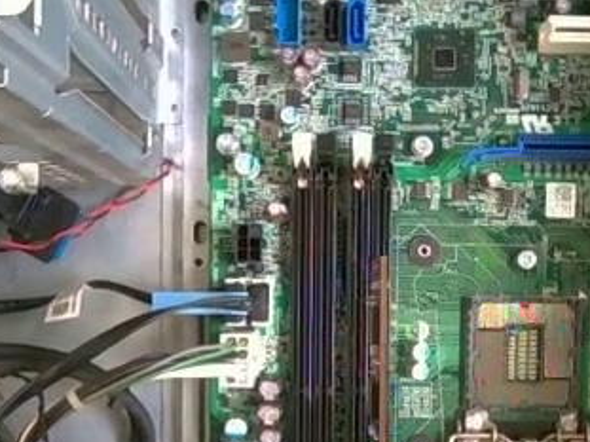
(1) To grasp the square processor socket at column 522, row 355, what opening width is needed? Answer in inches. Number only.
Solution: 1.6
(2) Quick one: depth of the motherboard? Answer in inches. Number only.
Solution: 11.1
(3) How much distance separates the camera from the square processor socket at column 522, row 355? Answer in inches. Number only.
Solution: 11.2
